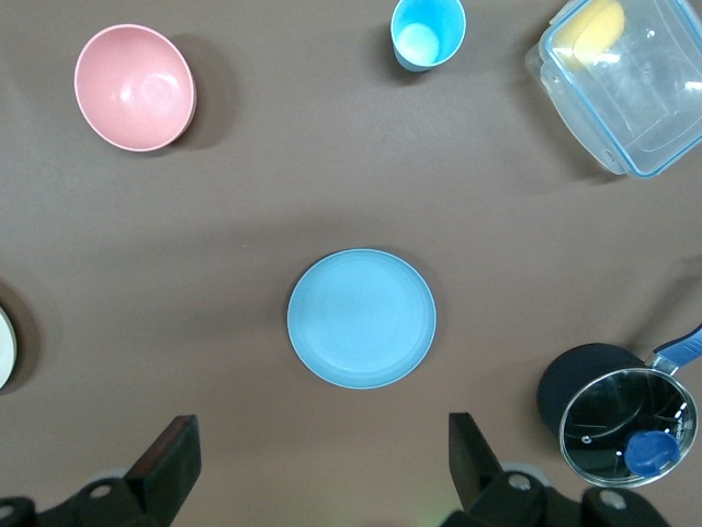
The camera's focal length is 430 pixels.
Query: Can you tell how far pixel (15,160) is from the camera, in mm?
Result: 551 mm
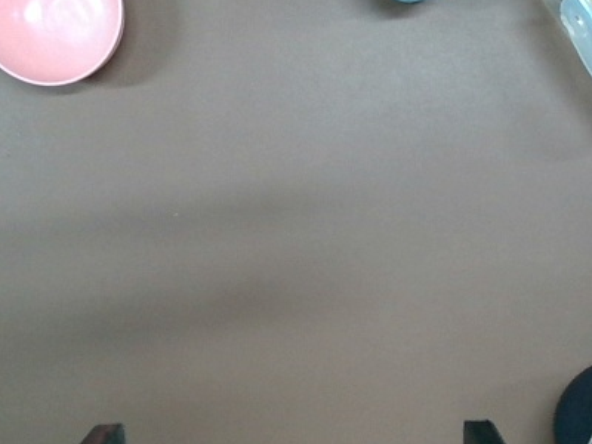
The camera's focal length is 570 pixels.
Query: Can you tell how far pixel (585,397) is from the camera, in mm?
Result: 567 mm
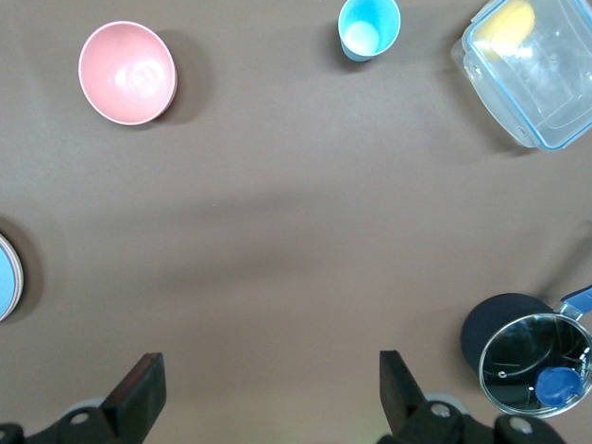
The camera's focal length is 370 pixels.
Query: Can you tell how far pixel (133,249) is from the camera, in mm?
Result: 612 mm
